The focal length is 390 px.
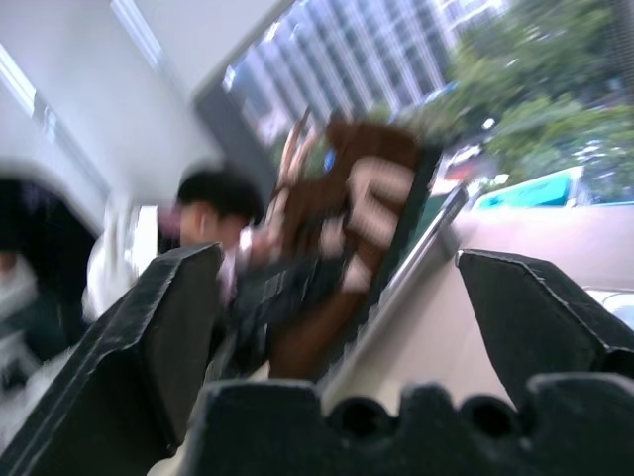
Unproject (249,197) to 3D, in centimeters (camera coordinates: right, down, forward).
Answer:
(-14.5, -9.2, 89.4)

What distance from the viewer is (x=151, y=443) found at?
7.0 cm

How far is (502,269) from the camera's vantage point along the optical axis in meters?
0.084

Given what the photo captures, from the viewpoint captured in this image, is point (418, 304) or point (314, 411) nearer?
point (314, 411)

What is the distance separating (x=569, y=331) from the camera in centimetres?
6.5

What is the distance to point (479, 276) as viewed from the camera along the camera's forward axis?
9.5cm

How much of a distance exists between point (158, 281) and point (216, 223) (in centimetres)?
80.2

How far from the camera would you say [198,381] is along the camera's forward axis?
8.0cm

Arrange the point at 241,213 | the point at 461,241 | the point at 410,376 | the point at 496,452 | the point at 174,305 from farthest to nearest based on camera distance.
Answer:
the point at 241,213
the point at 461,241
the point at 410,376
the point at 174,305
the point at 496,452

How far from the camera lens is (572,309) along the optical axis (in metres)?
0.065

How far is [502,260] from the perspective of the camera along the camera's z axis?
0.084 m

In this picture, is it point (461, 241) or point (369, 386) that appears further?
point (461, 241)

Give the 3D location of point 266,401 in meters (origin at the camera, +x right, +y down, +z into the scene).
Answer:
(-0.006, 0.021, 0.050)

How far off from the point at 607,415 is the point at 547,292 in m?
0.026

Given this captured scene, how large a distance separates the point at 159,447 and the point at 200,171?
2.878 feet

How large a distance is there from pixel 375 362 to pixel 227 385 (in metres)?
0.451

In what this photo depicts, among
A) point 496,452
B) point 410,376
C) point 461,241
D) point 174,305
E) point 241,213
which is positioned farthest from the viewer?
point 241,213

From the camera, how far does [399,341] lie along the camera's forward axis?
48.6cm

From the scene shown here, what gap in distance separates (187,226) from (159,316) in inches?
32.23

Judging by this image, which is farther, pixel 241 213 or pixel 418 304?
pixel 241 213

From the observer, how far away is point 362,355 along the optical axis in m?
0.500

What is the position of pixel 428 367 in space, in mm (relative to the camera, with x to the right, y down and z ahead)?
(126, 141, 424)
